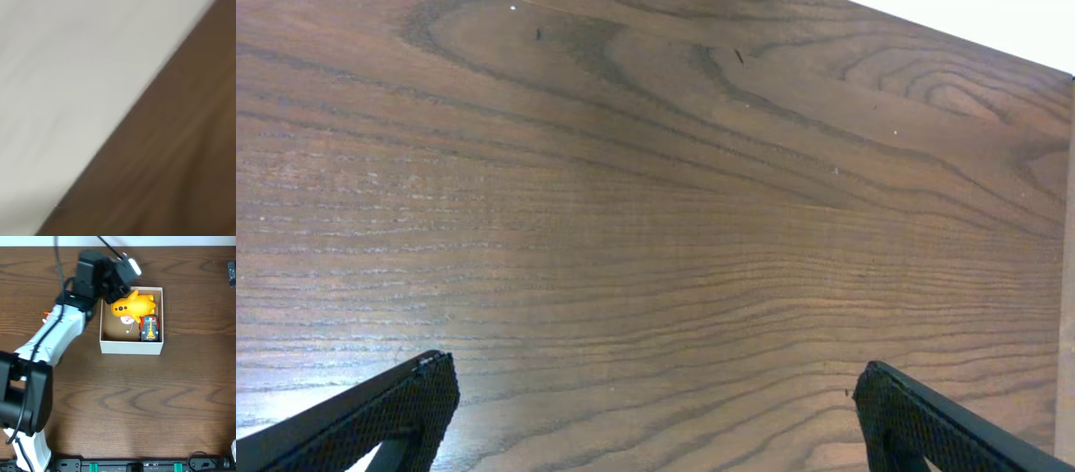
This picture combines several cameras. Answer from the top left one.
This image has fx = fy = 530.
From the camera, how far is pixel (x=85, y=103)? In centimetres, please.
36.3 centimetres
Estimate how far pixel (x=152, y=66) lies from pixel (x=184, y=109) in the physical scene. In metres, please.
0.044 metres
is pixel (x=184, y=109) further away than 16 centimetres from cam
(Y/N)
Y
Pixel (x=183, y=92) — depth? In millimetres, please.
382 millimetres
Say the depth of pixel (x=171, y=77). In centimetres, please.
39.6 centimetres
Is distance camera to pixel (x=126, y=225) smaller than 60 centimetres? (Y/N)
Y
